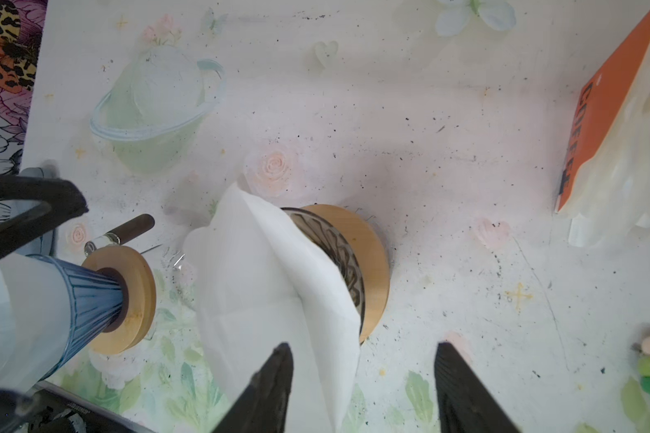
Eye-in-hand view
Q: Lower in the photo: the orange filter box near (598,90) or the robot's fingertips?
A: the robot's fingertips
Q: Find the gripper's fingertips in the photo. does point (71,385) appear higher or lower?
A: lower
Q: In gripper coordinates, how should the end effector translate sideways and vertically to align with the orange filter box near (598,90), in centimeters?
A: 20.7 to the right, 5.9 up
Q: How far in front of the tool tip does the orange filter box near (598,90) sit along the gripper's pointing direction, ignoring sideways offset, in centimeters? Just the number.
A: 19.1
